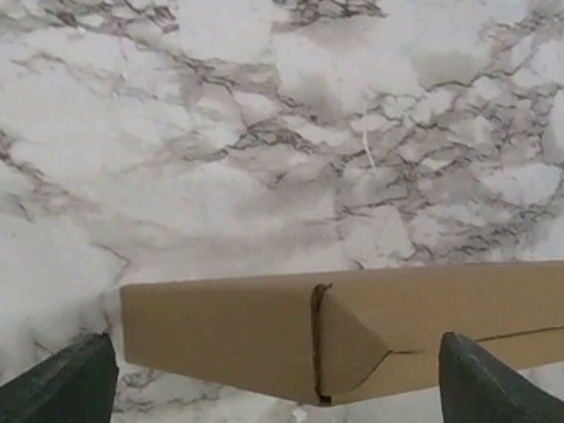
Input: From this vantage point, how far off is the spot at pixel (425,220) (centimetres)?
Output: 38.3 cm.
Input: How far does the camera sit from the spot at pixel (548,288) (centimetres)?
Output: 22.5 cm.
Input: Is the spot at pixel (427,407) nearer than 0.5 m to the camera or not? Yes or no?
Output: Yes.
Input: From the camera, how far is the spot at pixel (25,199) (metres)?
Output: 0.271 m.
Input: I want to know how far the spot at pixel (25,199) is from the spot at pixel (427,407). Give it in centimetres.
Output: 22.7 cm.
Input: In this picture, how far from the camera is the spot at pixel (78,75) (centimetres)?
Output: 28.8 cm.
